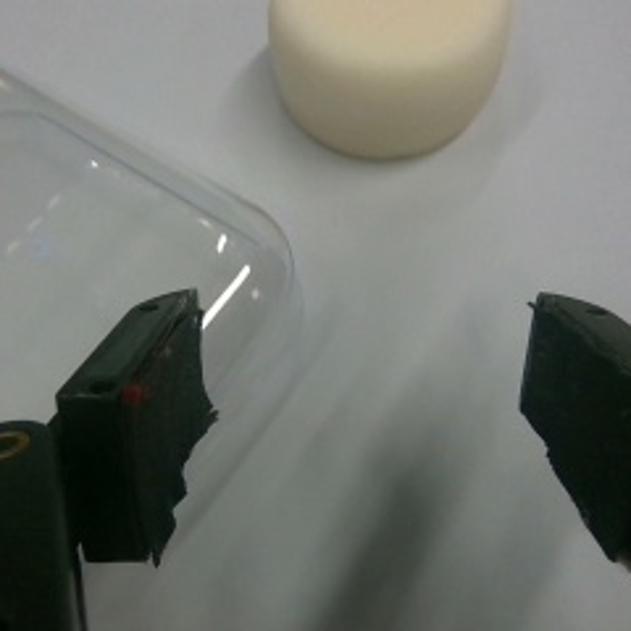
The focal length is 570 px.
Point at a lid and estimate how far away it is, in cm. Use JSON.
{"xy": [17, 277], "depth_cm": 16.4}
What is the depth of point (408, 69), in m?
0.136
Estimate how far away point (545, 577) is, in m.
0.123
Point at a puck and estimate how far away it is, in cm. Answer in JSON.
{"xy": [390, 67], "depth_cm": 13.6}
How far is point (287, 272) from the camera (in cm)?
15.6
